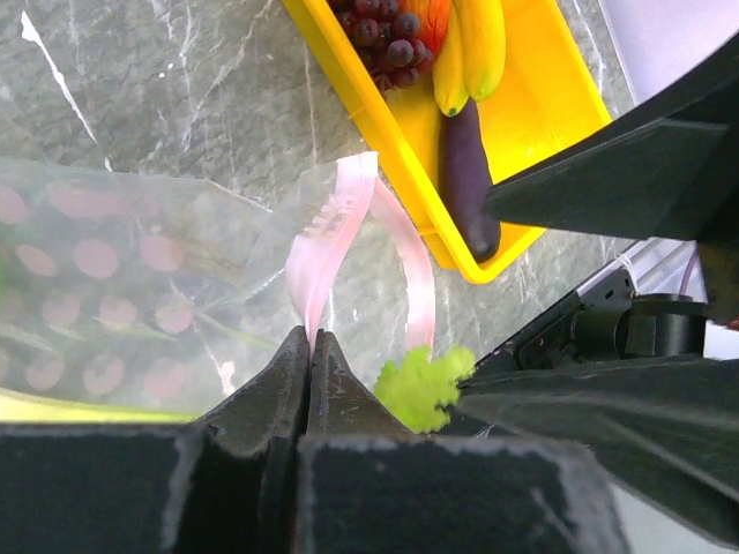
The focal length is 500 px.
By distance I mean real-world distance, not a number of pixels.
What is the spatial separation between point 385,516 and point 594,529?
0.013 m

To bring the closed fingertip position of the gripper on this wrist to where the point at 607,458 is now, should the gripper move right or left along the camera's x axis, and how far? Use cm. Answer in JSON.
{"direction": "right", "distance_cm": 8.1}

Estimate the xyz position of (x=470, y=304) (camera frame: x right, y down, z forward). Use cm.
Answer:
(10.2, 2.8, 51.9)

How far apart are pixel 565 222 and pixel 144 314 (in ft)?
1.011

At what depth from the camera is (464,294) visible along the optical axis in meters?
0.516

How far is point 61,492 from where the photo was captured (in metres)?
0.030

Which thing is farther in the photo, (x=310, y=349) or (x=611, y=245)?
(x=611, y=245)

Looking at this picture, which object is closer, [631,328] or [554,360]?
[631,328]

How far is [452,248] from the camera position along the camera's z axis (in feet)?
1.432

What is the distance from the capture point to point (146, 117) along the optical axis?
376 mm

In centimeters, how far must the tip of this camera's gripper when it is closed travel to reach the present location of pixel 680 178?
13.0

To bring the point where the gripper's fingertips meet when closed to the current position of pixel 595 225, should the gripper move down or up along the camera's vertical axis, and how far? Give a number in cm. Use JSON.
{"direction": "up", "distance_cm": 3.8}

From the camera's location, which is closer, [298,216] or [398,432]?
[398,432]

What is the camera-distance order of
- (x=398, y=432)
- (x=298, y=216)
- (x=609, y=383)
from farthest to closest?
(x=298, y=216) > (x=609, y=383) > (x=398, y=432)

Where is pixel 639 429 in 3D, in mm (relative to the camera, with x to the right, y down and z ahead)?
(67, 38, 127)

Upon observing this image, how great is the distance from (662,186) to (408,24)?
0.945 ft

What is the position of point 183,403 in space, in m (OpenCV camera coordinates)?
(-0.147, 0.100, 0.382)

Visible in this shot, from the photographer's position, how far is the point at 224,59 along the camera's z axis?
406mm

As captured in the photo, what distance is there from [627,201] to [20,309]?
372mm

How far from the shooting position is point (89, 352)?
352 mm

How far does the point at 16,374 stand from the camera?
0.330m

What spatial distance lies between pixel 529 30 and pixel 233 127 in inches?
12.88

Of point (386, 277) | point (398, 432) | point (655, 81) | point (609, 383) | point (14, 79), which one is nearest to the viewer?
point (398, 432)

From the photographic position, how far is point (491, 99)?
536 mm

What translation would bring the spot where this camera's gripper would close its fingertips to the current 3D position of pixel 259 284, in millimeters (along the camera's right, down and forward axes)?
(-77, -12, 266)

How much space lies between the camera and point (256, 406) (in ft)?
0.284
